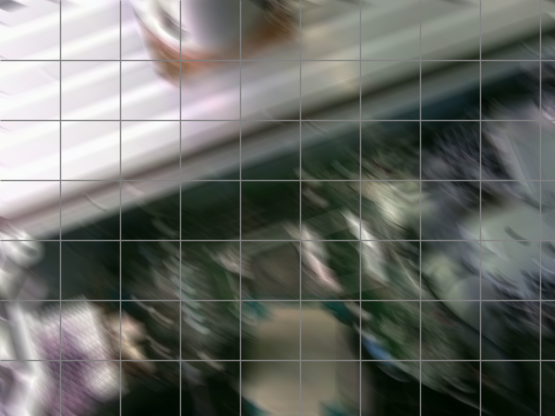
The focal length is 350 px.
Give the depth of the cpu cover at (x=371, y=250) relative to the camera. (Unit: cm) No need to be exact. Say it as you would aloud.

thirty centimetres

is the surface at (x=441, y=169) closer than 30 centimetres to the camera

nope

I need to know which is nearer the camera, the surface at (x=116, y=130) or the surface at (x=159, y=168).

the surface at (x=159, y=168)

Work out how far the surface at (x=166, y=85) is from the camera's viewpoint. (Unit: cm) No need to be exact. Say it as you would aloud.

thirty-eight centimetres

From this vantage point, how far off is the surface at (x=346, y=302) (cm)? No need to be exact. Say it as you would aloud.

thirty-three centimetres

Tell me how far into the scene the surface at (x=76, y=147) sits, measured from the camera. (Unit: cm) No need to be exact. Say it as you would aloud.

thirty-eight centimetres

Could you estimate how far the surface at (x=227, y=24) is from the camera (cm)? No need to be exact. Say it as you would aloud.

thirty-four centimetres

